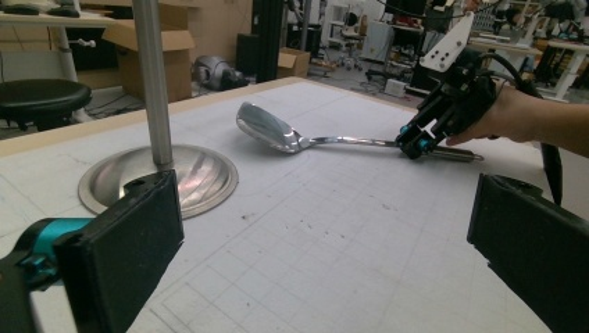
Which would the camera see as farther away: point column 442, row 188 or point column 438, row 271? point column 442, row 188
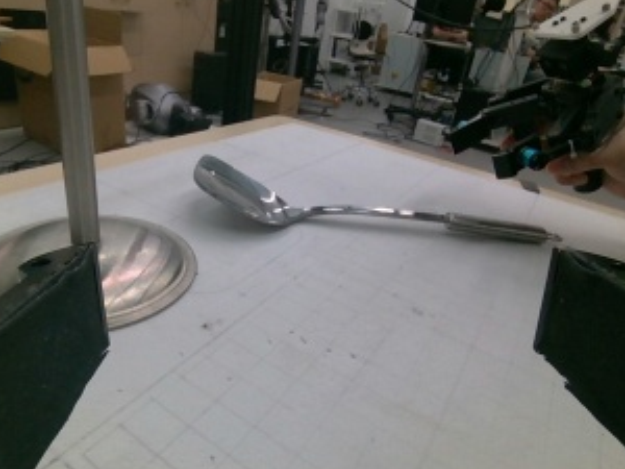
Which would the camera see as farther away: point column 165, row 115 or point column 526, row 288? point column 165, row 115
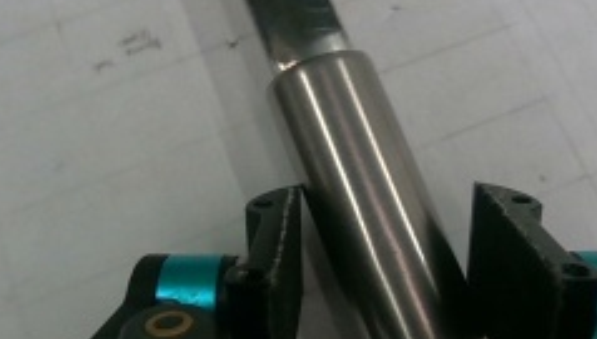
Which would the camera see as farther away: point column 568, row 229 or point column 284, row 279? point column 568, row 229
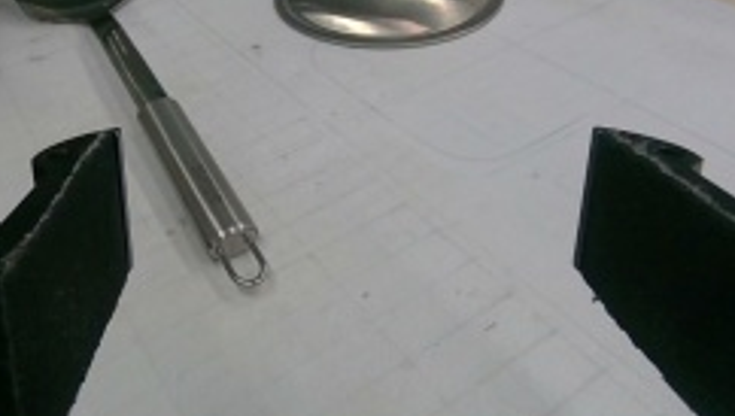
Which would the camera see as farther away: point column 211, row 271 or point column 74, row 156? point column 211, row 271
